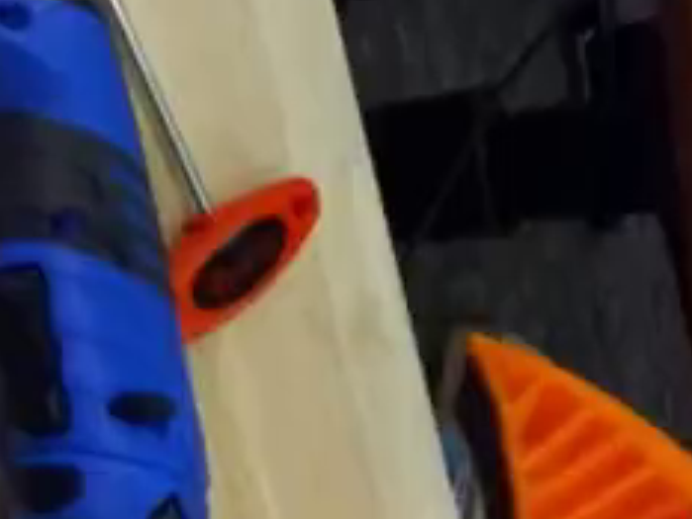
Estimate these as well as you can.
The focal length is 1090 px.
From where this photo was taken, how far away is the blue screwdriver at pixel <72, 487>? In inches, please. approx. 8.1 inches
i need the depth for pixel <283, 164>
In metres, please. approx. 0.335 metres
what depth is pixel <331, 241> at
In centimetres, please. approx. 35.0 centimetres
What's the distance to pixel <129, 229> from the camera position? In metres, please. approx. 0.231 metres
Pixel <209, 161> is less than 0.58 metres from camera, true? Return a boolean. true
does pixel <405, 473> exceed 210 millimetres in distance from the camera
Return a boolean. true
